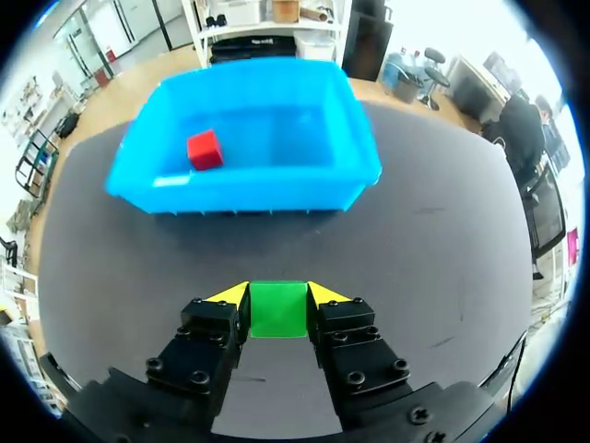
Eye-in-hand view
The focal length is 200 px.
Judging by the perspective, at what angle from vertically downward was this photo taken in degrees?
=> 18 deg.
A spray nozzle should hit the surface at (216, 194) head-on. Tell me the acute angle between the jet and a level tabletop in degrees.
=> 6 deg.
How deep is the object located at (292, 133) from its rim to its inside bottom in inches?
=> 2.7 in.
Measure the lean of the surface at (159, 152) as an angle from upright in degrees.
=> 3 deg.
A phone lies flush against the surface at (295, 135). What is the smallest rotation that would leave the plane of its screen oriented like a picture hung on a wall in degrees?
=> 89 deg.
